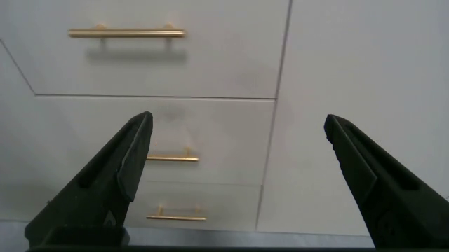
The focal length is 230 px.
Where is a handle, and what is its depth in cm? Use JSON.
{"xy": [99, 32], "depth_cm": 25.2}
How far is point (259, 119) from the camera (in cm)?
35.4
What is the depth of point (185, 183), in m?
0.480
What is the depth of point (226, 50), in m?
0.279
